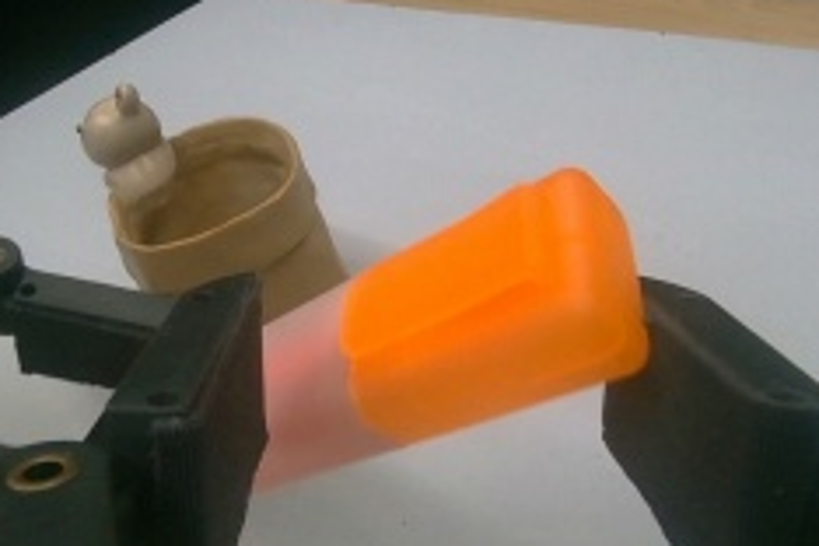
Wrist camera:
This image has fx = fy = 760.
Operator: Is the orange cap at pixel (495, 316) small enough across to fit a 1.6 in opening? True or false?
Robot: true
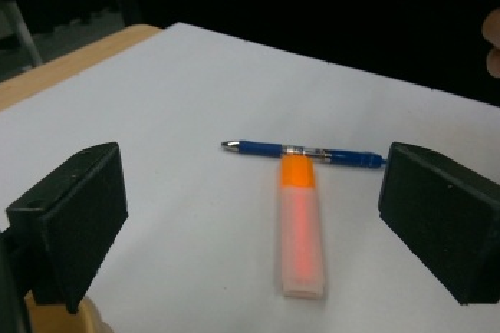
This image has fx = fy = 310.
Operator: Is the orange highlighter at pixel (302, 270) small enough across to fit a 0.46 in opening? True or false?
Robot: false
